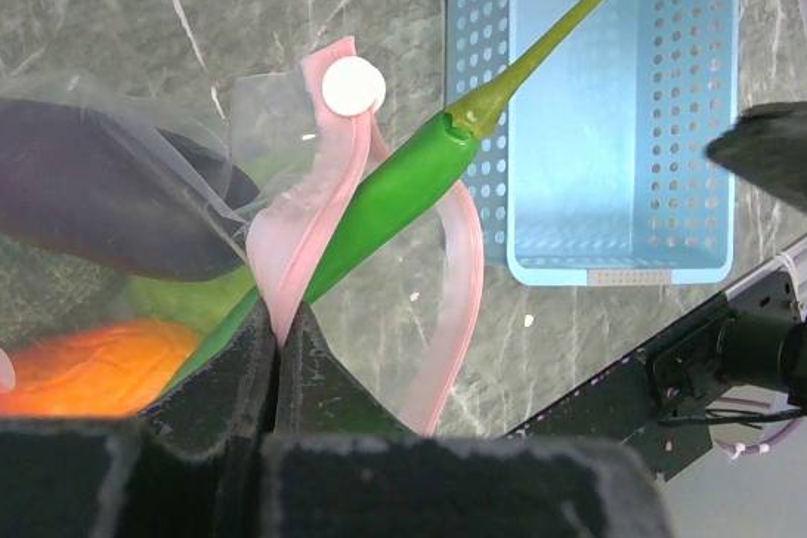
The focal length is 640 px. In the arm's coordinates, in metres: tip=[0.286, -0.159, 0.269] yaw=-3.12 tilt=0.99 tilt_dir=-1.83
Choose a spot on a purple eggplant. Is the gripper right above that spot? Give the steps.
Purple eggplant: pixel (95, 186)
Spot straight below the gripper: (135, 281)
Error right in the picture ≈ -0.038 m
Error up in the picture ≈ 0.033 m
Picture right, in the arm's axes = (cos(yaw), sin(yaw)) = (cos(-3.12), sin(-3.12)) = (-1.000, -0.022)
Picture up, in the arm's axes = (-sin(yaw), cos(yaw)) = (0.022, -1.000)
Move = error right × picture right + error up × picture up = -0.038 × (-1.000, -0.022) + 0.033 × (0.022, -1.000) = (0.039, -0.032) m
Goal = tip + move = (0.286, -0.159) + (0.039, -0.032) = (0.325, -0.191) m
Distance to move = √(0.039² + (-0.032)²) = 0.050 m
Lined up (within 0.02 m)? 0.050 ≥ 0.02, so no
